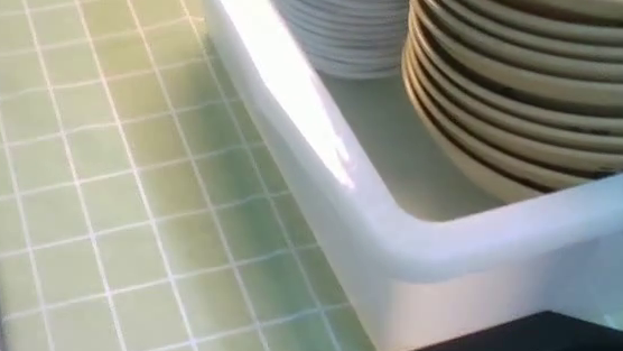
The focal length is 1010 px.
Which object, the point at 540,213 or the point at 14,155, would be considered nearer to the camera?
the point at 540,213

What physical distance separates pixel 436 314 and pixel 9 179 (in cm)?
31.0

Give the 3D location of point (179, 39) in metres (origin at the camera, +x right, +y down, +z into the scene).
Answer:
(-0.102, -0.105, 0.784)

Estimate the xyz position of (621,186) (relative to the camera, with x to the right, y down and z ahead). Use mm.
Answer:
(143, 5, 485)

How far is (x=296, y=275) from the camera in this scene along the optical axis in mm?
627

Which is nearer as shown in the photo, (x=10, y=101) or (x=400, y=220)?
(x=400, y=220)

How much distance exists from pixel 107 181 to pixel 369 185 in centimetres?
25.4

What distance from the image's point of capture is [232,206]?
665mm

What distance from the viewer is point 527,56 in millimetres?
493

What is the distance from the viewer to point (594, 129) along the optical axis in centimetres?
51.1

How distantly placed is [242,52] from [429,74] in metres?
0.107

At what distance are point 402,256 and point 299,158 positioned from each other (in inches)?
3.58

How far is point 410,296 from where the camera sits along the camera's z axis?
51.5 centimetres

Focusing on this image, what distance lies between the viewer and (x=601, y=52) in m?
0.477

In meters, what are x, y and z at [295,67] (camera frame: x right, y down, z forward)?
(-0.009, -0.058, 0.553)

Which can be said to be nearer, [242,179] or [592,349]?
[592,349]

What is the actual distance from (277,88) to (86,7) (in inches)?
12.86

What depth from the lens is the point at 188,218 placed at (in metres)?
0.657

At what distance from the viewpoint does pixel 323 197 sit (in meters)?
0.504

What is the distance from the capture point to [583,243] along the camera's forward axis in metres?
0.522

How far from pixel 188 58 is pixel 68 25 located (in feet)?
0.345
